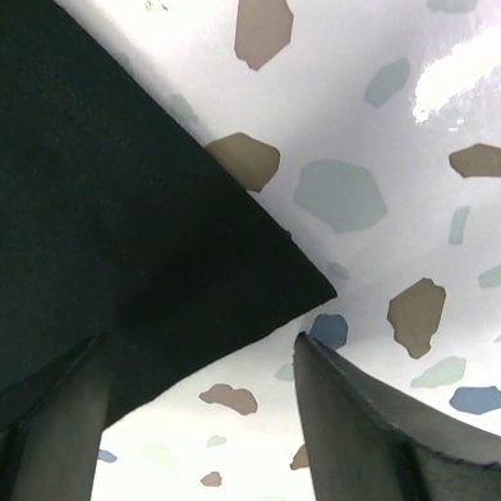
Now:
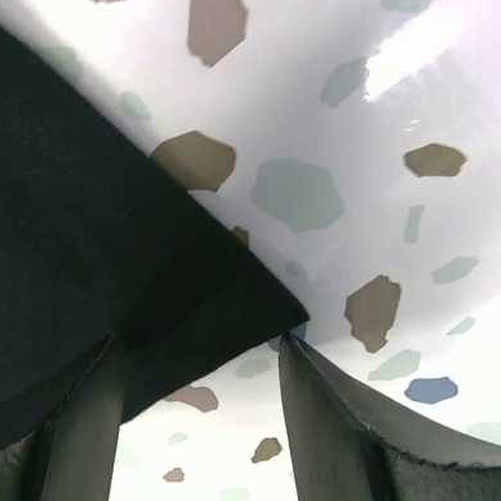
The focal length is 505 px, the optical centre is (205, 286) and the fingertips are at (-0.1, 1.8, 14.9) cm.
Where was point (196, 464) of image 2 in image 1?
[234, 468]
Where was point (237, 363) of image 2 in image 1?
[273, 365]
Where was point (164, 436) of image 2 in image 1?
[202, 438]
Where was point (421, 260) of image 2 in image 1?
[466, 263]
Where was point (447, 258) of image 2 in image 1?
[494, 262]
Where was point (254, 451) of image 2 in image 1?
[293, 458]
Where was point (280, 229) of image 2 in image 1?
[323, 229]
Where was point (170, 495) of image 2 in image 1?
[207, 499]
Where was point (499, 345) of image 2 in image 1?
out of view
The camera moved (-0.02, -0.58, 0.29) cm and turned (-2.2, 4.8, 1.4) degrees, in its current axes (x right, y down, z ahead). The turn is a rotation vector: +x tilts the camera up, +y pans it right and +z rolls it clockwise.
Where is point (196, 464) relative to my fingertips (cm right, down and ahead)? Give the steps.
Match in image 1: (234, 468)
Lens distortion: small
Corrected for the turn = (234, 468) rotated by (2.2, -4.8, -1.4) degrees = (196, 446)
Disparity in y = 446 - 464 = -18 px
Pixels from centre = 446 - 286 = 160 px
Depth = (focal length * move down - pixels from centre * move ahead) / disparity = (505 * (-0.58) - 160 * 0.29) / (-18) = (-292.9 - 46.4) / (-18) = -339.3 / (-18) = 18.9 cm
Right of the camera = (x - centre x) * depth / focal length = (196 - 205) * 18.9 / 505 = -0.3 cm
Down from the camera = (y - centre y) * depth / focal length = (464 - 286) * 18.9 / 505 = 6.7 cm
From the fingertips = (right, down, depth) - fingertips = (-0.3, 6.7, 18.9) - (-0.1, 1.8, 14.9) = (-0.2, 4.9, 4.0) cm
Is that point where the fingertips would close? no
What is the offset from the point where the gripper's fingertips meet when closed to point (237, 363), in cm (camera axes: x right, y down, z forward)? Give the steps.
Match in image 1: (273, 365)
Lens distortion: small
Corrected for the turn = (273, 365) rotated by (2.2, -4.8, -1.4) degrees = (232, 344)
Disparity in y = 344 - 363 = -19 px
Pixels from centre = 344 - 286 = 58 px
Depth = (focal length * move down - pixels from centre * move ahead) / disparity = (505 * (-0.58) - 58 * 0.29) / (-19) = (-292.9 - 16.82) / (-19) = -309.72 / (-19) = 16.3 cm
Right of the camera = (x - centre x) * depth / focal length = (237 - 205) * 16.3 / 505 = 1.0 cm
Down from the camera = (y - centre y) * depth / focal length = (363 - 286) * 16.3 / 505 = 2.5 cm
From the fingertips = (right, down, depth) - fingertips = (1.0, 2.5, 16.3) - (-0.1, 1.8, 14.9) = (1.1, 0.7, 1.4) cm
Is that point where the fingertips would close? maybe
